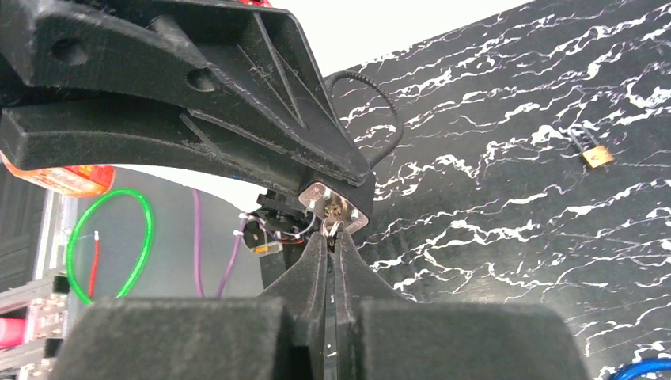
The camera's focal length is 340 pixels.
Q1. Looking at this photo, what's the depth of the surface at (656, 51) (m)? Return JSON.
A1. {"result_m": 0.523}

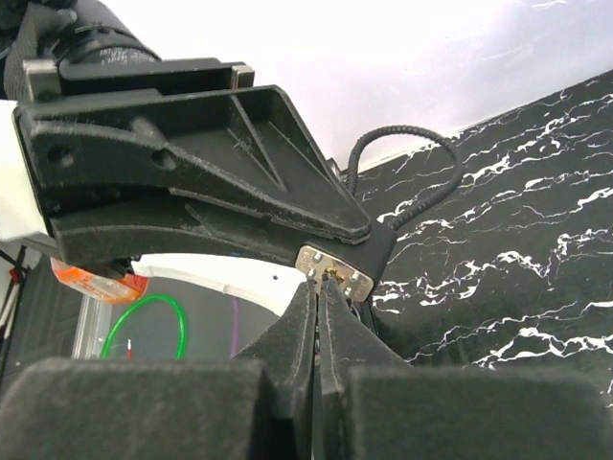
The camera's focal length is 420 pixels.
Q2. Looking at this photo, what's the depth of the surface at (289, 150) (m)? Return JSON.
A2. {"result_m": 0.179}

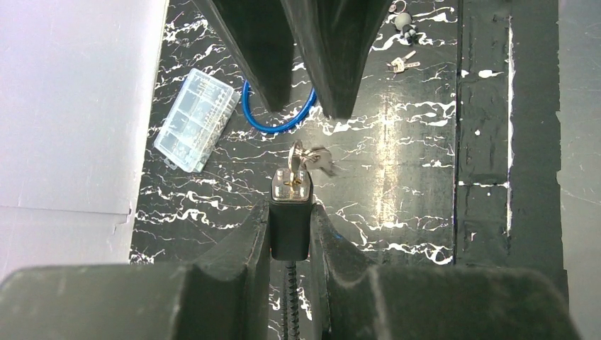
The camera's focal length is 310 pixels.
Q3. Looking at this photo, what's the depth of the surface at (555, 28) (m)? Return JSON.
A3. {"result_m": 0.419}

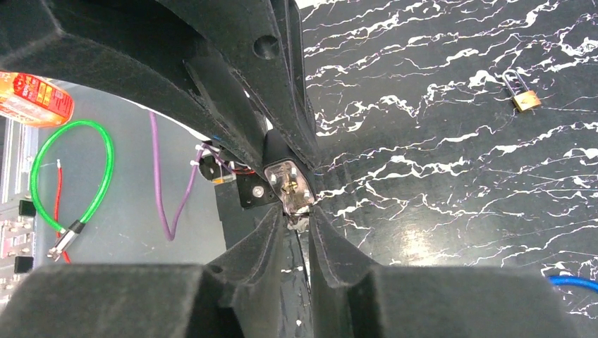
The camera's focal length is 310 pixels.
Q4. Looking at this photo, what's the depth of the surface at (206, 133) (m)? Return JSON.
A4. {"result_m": 0.125}

